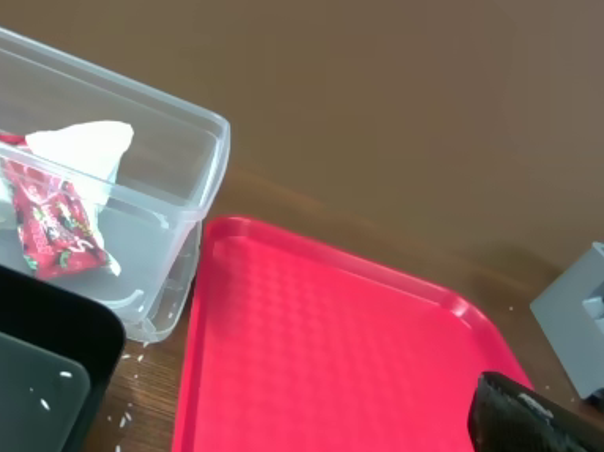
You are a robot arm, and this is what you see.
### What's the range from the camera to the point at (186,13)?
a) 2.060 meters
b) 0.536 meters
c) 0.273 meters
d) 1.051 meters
b) 0.536 meters

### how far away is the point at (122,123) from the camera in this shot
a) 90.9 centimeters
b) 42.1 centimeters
b) 42.1 centimeters

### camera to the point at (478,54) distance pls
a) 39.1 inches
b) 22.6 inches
b) 22.6 inches

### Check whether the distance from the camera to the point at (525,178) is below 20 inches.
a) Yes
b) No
b) No

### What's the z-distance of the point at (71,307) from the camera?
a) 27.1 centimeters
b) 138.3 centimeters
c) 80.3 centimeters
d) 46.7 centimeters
a) 27.1 centimeters

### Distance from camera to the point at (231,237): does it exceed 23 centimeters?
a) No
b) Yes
b) Yes

